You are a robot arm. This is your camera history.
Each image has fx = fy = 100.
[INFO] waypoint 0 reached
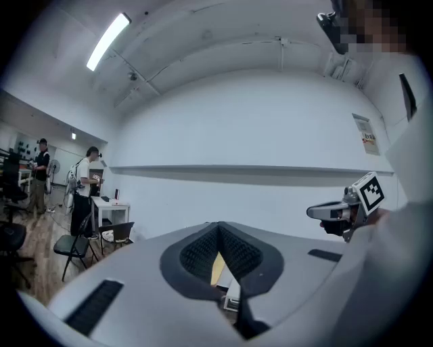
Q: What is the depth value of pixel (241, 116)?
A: Roughly 1.003m.
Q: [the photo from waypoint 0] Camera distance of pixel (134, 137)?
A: Somewhere near 1.637m.
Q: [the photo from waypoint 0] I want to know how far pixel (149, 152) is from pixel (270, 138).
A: It comes to 1.591m.
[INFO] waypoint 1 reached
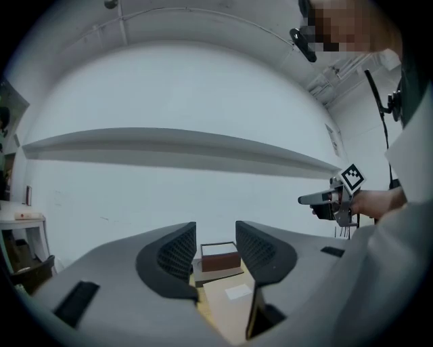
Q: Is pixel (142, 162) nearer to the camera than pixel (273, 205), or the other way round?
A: Looks like pixel (142, 162).
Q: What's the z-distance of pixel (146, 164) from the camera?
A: Its depth is about 0.539m.
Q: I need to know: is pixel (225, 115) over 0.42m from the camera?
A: yes
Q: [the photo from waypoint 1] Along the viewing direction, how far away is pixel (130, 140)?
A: It's 0.511m away.
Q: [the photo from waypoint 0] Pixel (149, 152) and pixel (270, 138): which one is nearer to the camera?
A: Should be pixel (270, 138).
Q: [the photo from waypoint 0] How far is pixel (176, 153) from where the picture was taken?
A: Roughly 1.169m from the viewpoint.
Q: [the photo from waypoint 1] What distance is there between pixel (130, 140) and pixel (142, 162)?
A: 0.174m or so.
